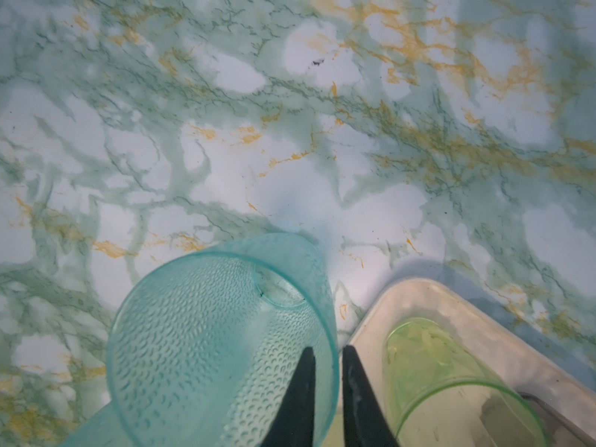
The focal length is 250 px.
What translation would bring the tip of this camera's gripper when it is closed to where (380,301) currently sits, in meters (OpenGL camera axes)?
(0.054, -0.008, -0.091)

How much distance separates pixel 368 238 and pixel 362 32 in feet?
0.463

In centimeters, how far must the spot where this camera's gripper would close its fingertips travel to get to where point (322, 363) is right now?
0.2

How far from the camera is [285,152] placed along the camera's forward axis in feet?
0.630

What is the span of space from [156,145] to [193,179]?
38mm

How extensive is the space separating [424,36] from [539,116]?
99mm

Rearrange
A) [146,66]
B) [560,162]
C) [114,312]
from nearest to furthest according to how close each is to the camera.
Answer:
[560,162]
[146,66]
[114,312]

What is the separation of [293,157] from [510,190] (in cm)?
16.3

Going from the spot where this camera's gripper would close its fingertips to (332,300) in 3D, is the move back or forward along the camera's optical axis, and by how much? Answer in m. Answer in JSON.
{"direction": "forward", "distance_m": 0.103}

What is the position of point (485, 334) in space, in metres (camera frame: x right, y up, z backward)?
(0.144, -0.080, -0.178)

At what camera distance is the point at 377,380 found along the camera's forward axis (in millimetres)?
196

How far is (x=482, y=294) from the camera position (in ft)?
0.588

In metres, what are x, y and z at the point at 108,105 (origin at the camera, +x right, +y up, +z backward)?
(-0.144, 0.086, -0.210)

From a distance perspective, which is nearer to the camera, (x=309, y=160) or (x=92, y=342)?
(x=309, y=160)

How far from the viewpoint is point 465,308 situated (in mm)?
177

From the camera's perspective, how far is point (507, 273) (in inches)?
6.87

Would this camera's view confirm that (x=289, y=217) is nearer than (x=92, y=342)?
Yes

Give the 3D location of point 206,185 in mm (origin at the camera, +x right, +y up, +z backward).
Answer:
(-69, 28, -205)

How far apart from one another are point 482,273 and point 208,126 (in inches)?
9.23

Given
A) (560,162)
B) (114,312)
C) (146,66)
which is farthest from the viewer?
(114,312)

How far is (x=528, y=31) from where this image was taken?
155mm

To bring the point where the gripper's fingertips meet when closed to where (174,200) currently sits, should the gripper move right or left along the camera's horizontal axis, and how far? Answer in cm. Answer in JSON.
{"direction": "left", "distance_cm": 10.6}

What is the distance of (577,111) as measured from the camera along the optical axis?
0.509ft

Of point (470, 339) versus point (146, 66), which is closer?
point (470, 339)

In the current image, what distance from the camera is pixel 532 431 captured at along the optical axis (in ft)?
0.361

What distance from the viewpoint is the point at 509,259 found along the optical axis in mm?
173

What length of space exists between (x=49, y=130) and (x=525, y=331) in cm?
39.9
